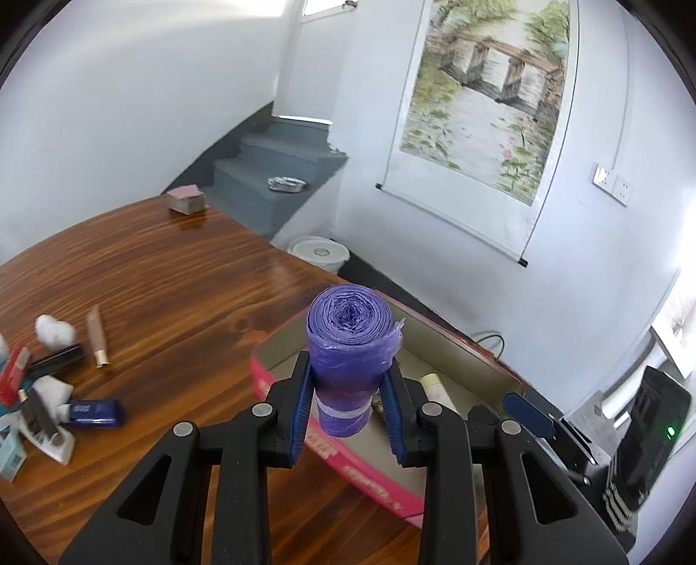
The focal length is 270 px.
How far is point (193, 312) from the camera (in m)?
0.32
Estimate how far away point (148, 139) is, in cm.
118.8
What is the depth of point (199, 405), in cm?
22.1
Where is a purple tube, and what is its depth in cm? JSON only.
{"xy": [353, 336], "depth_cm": 9.1}
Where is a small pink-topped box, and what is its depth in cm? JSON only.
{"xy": [474, 379], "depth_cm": 28.2}
